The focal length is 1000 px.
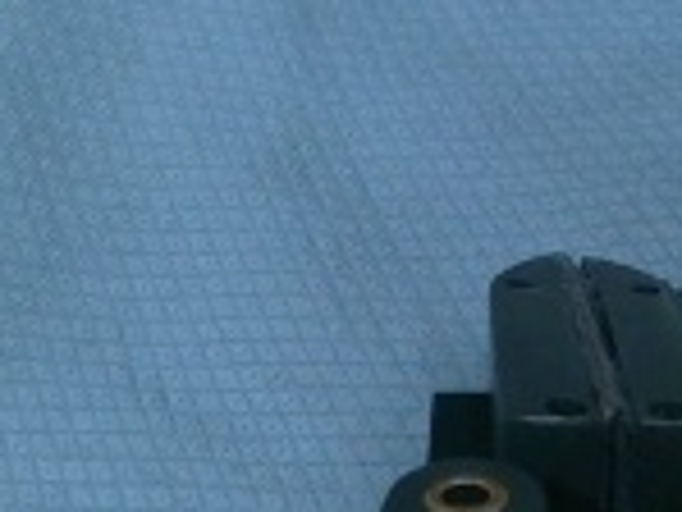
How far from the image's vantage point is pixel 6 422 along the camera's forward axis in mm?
129

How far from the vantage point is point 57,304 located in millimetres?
137

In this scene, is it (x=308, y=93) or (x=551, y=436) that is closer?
(x=551, y=436)

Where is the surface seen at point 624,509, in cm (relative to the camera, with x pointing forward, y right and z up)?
(7.2, 2.1, -1.9)

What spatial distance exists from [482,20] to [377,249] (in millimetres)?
40

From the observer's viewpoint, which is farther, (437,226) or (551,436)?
(437,226)

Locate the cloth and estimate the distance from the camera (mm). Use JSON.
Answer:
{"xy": [217, 221], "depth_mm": 139}

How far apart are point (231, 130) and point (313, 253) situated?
2.5 centimetres

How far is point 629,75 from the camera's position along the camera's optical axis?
0.439 ft

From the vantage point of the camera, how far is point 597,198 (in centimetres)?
12.5

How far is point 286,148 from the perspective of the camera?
14.3 cm

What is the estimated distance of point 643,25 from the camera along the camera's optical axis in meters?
0.14

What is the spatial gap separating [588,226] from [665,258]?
11 mm

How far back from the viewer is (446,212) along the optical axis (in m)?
0.13

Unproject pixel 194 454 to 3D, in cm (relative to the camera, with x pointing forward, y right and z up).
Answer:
(12.1, -1.7, -2.4)

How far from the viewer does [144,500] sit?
0.391ft

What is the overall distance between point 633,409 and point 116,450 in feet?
0.23
